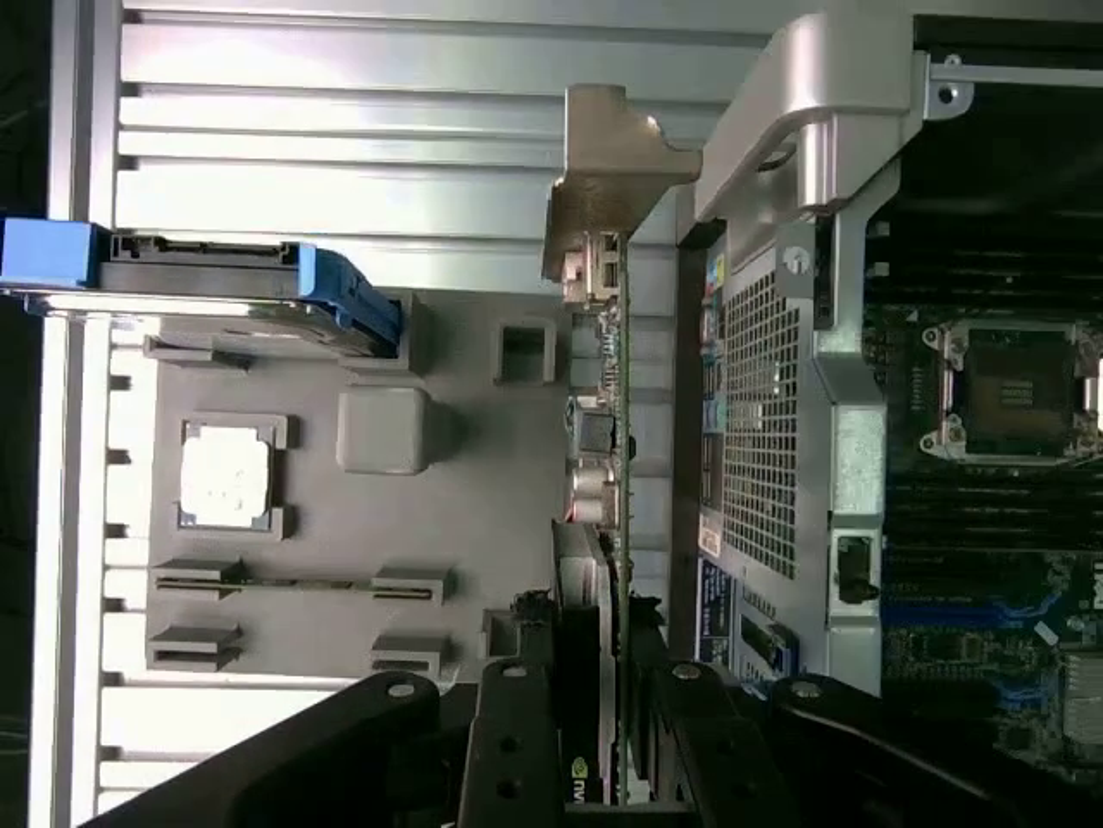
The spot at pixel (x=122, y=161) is 0.0 centimetres above the table.
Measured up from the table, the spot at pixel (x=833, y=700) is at 26.0 centimetres.
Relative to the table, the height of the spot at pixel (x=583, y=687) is 22.7 centimetres.
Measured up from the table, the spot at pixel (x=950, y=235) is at 0.0 centimetres.
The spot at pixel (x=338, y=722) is 27.1 centimetres above the table.
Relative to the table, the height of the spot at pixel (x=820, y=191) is 15.1 centimetres.
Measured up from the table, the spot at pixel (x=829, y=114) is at 15.6 centimetres.
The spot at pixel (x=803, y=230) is 14.4 centimetres above the table.
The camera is 36.2 centimetres above the table.
